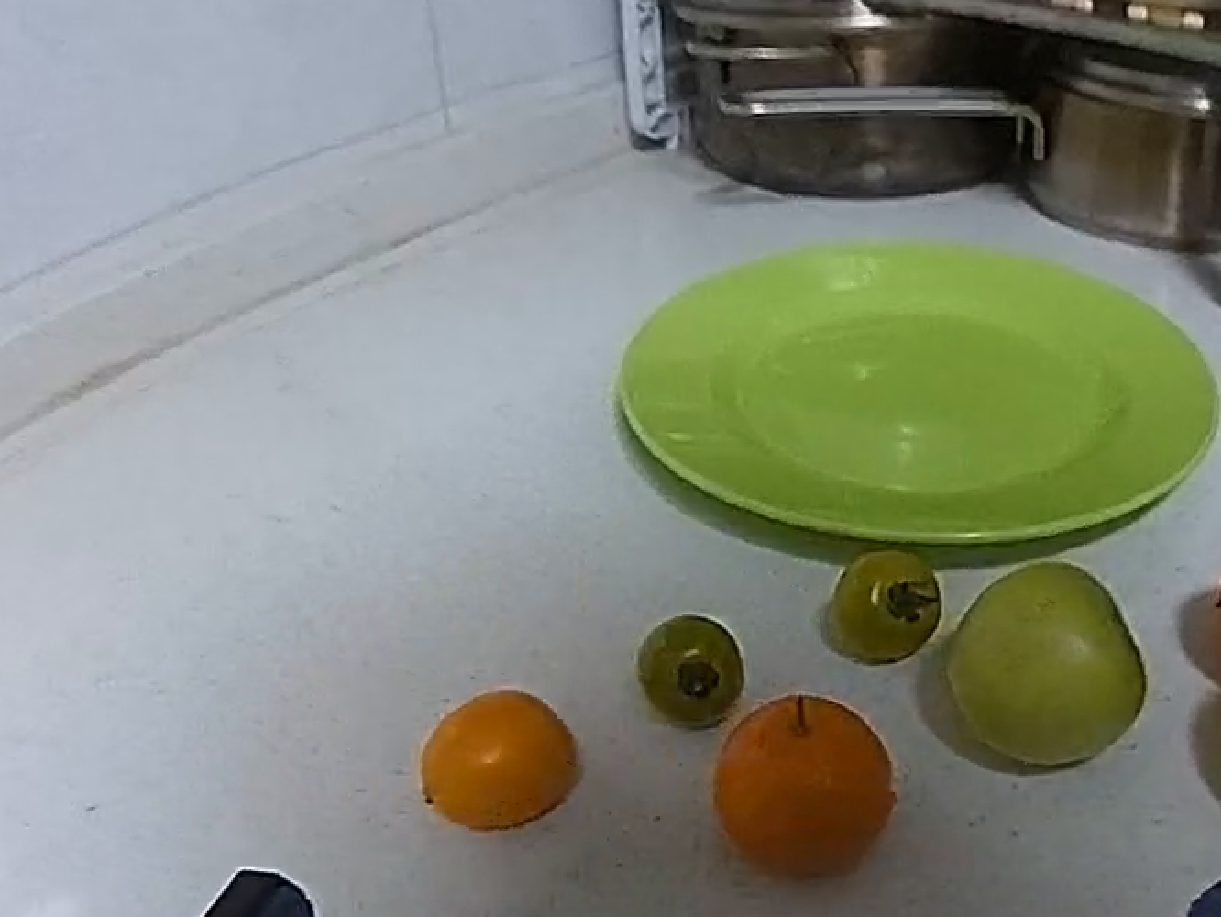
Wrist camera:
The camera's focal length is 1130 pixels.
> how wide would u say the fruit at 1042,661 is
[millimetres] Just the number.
45
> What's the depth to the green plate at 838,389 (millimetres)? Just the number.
422
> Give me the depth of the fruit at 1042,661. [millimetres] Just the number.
255
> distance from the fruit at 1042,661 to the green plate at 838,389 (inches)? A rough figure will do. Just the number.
8
